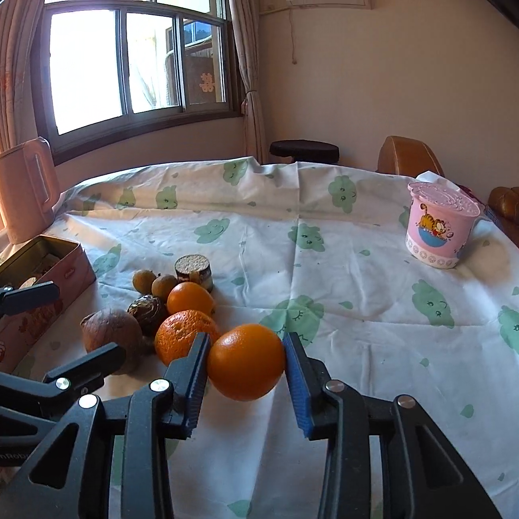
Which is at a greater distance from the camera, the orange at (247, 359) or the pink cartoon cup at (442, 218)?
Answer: The pink cartoon cup, by depth.
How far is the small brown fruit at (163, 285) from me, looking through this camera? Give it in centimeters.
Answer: It's 20.7 centimeters away.
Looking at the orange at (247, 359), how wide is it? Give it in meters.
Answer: I'd say 0.037 meters.
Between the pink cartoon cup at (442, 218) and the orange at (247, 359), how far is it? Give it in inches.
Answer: I get 10.2 inches.
